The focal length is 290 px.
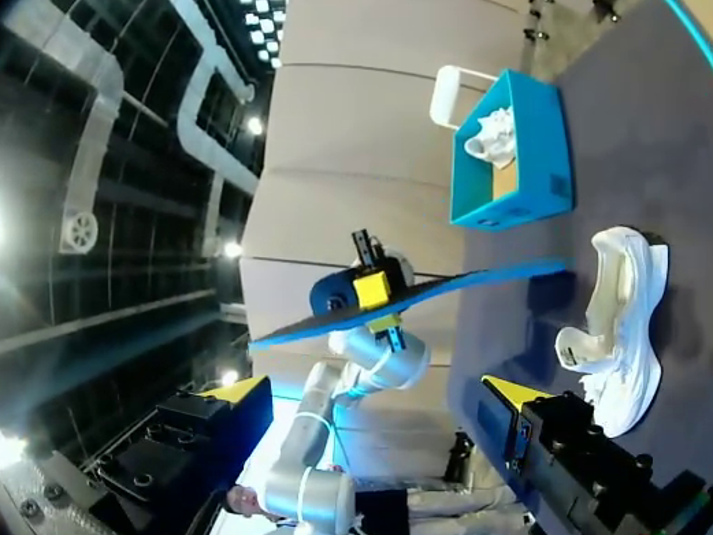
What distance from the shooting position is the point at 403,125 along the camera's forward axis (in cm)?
182.7

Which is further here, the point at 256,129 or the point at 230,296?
the point at 230,296

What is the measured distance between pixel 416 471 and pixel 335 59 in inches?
134.64

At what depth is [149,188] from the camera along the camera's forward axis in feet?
11.602

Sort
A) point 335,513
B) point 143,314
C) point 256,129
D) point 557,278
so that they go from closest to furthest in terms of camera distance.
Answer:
point 335,513 < point 557,278 < point 143,314 < point 256,129

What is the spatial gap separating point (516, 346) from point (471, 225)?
0.355m

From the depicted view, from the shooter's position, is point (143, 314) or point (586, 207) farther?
point (143, 314)

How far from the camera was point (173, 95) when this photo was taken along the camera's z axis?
327.2 cm

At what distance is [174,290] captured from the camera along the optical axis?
4.489 m

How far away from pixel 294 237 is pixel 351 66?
1.275 meters

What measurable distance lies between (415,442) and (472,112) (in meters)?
2.383

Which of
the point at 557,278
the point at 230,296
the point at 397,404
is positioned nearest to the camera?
the point at 557,278

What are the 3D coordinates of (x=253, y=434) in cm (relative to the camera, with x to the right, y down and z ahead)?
(-4.0, 6.2, 9.0)

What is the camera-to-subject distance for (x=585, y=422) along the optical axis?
0.188ft

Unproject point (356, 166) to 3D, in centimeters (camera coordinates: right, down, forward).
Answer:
(-0.6, -71.0, 193.8)

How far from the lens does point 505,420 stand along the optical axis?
0.083m

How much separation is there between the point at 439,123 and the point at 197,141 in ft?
14.104

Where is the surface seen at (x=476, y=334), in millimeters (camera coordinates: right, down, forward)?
(380, 212, 841)

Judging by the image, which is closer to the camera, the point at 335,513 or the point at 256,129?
the point at 335,513

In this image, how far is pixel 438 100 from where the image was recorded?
1.600 meters

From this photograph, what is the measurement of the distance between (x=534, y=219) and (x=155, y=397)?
5.734 metres

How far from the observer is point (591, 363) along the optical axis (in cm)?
22.5

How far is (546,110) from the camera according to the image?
1.447 feet
